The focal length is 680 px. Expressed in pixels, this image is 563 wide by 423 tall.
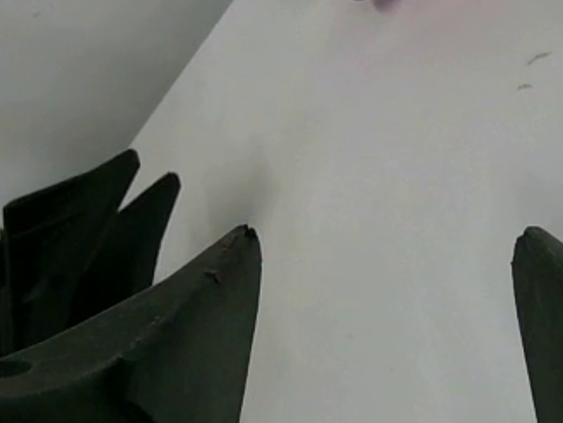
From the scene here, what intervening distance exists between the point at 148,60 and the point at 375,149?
433 millimetres

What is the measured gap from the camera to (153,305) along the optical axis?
0.105m

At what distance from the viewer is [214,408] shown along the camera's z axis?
0.116 meters

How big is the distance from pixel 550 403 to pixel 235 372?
5.7 cm

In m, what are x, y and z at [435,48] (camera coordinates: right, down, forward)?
(0.093, -0.099, 0.395)

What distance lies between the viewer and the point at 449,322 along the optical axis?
328 millimetres

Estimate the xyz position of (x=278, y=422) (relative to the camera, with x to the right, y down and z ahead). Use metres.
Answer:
(0.000, 0.122, 0.412)

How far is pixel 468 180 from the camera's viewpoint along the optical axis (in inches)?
13.53

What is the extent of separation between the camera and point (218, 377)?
0.118m

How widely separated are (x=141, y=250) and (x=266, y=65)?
0.673 feet

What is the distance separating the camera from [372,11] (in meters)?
0.461

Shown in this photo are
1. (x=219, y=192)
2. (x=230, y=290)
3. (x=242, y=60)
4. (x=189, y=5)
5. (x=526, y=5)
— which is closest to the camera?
(x=230, y=290)

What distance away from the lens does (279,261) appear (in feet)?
1.501

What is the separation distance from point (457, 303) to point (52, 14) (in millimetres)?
559

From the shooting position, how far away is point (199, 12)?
2.438ft

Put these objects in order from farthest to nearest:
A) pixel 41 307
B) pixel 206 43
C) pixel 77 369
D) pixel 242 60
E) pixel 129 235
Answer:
pixel 206 43 → pixel 242 60 → pixel 129 235 → pixel 41 307 → pixel 77 369

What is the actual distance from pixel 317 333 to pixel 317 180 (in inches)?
4.03

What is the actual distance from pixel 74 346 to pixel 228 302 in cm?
3.7

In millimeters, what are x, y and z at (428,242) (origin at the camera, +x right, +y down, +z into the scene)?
(78, 17, 354)

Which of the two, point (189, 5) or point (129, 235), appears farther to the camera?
point (189, 5)

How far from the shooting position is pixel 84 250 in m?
0.394

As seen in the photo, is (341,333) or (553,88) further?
(341,333)

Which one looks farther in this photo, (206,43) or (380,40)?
(206,43)
